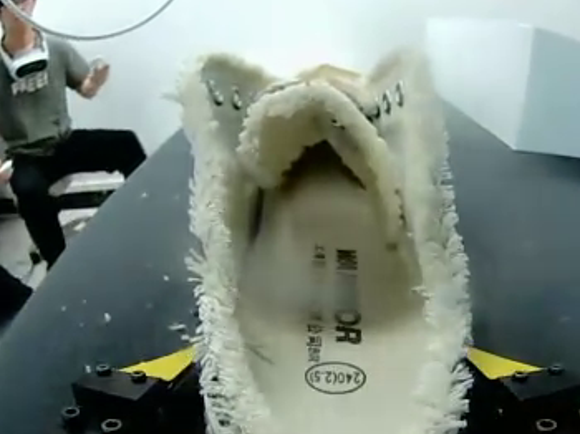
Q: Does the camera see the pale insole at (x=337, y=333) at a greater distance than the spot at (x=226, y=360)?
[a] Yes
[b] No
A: a
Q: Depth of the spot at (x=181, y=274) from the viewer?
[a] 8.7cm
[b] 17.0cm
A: b
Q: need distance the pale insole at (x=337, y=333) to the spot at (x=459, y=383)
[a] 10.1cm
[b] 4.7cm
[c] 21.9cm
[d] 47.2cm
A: b
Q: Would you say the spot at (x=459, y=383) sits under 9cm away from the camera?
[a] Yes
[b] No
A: a
